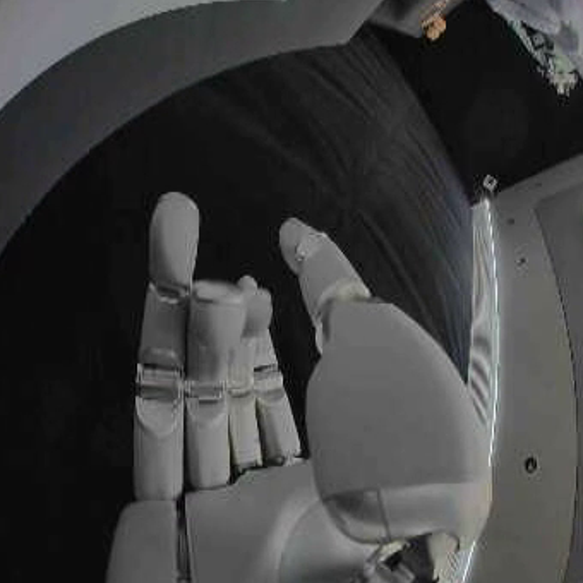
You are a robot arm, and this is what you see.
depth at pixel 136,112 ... 219 mm
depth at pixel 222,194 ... 638 mm
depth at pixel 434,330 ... 1021 mm
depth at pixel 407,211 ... 1177 mm
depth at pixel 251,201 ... 688 mm
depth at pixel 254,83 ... 835 mm
